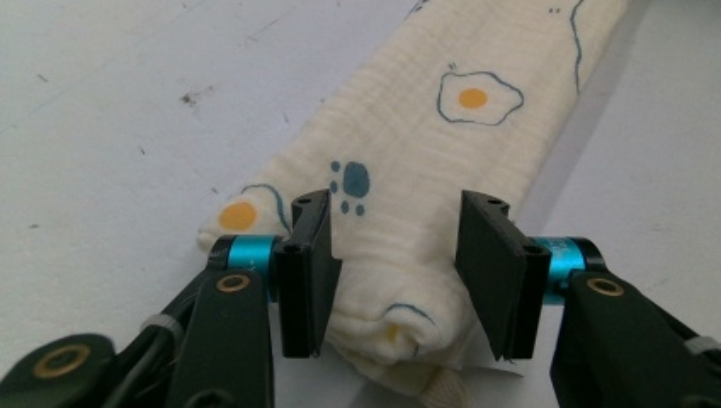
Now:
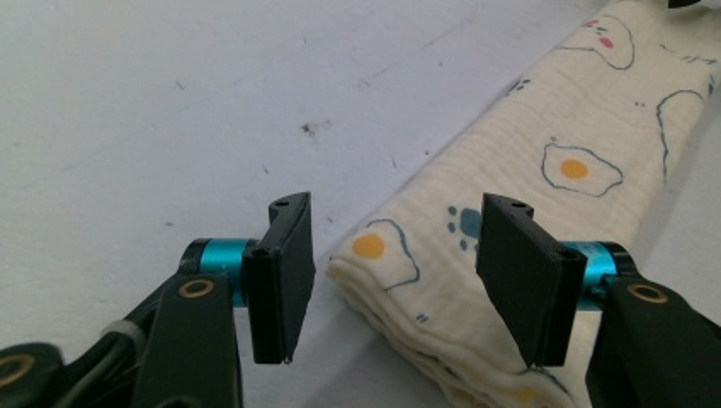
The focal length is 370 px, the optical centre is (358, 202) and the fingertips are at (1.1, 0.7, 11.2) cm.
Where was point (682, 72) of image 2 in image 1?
out of view
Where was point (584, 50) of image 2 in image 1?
out of view
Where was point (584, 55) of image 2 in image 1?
out of view
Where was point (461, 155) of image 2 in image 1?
[348, 96]
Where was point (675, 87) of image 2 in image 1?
out of view
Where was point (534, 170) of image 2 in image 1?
[430, 106]
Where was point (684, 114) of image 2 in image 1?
[603, 12]
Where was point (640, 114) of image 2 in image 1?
[552, 22]
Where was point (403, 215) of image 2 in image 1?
[281, 176]
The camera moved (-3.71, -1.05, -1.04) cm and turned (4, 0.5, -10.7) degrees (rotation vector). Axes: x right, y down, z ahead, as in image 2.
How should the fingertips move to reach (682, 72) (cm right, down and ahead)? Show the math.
Same point in image 1: out of view, so can't triangulate
Estimated depth ~ 20.8 cm
Right of the camera ~ 18.4 cm
Down from the camera ~ -7.4 cm
From the fingertips = (right, down, depth) - fingertips = (18.4, -7.4, 20.8) - (1.1, 0.7, 11.2) = (17.3, -8.1, 9.6) cm
Between the fingers? no
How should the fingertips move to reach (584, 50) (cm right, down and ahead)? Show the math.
Same point in image 1: out of view, so can't triangulate
Estimated depth ~ 19.3 cm
Right of the camera ~ 11.9 cm
Down from the camera ~ -8.1 cm
From the fingertips = (right, down, depth) - fingertips = (11.9, -8.1, 19.3) - (1.1, 0.7, 11.2) = (10.8, -8.8, 8.1) cm
Between the fingers? no
